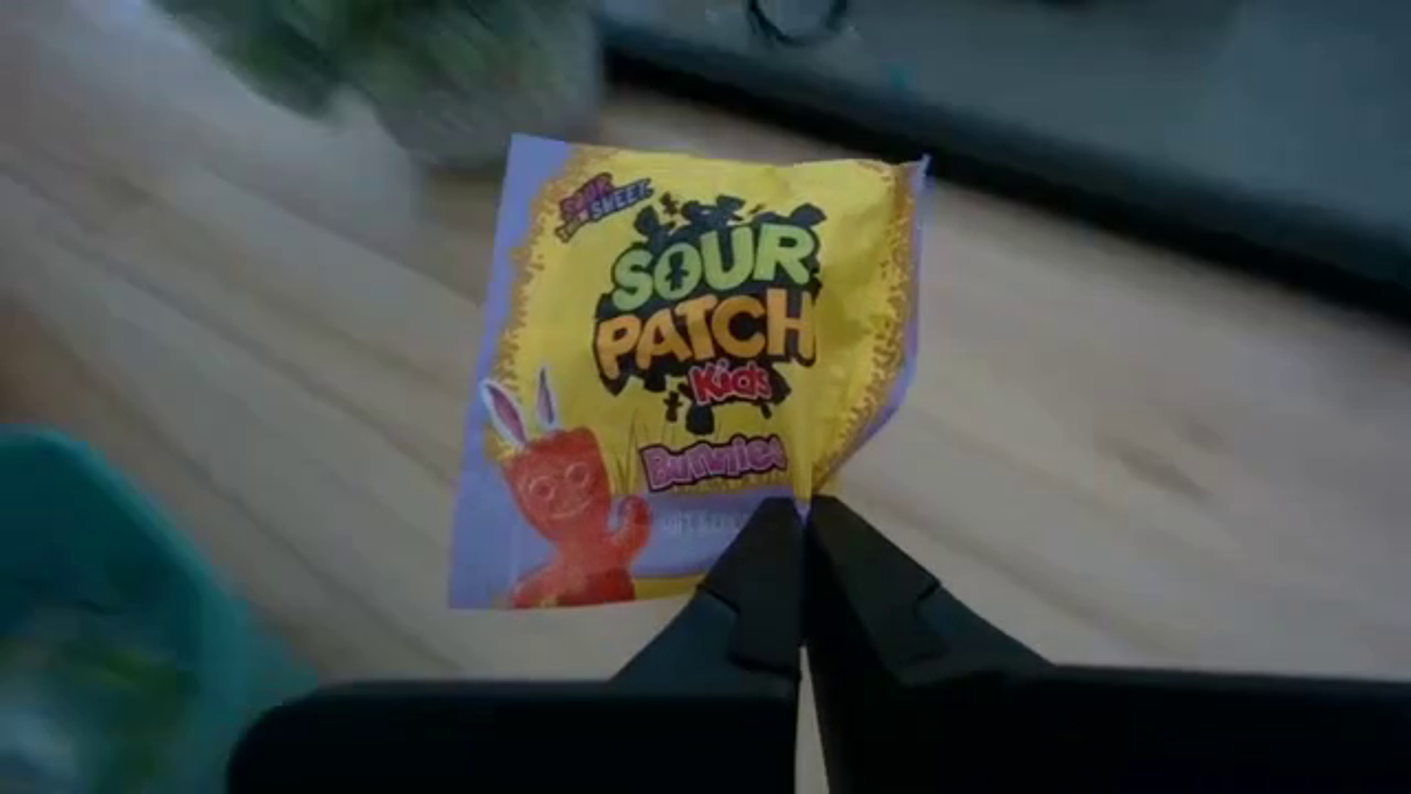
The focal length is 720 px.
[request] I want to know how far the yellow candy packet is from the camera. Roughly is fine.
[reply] 105 mm
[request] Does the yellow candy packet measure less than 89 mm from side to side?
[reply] yes
